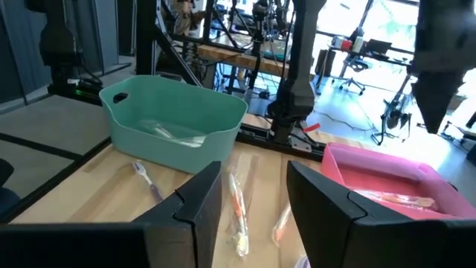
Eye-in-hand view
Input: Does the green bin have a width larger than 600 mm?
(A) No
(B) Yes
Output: (A) No
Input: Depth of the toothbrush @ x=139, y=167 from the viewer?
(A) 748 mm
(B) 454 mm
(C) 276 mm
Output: (B) 454 mm
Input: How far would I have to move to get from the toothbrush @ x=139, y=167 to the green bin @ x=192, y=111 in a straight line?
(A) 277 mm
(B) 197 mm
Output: (B) 197 mm
